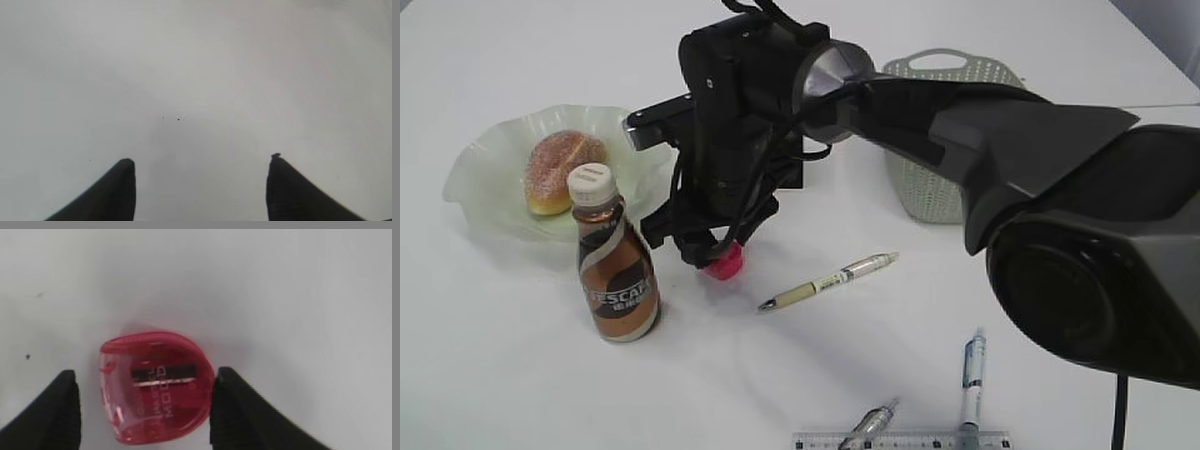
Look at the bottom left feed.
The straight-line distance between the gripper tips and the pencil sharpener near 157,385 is 0.8 cm.
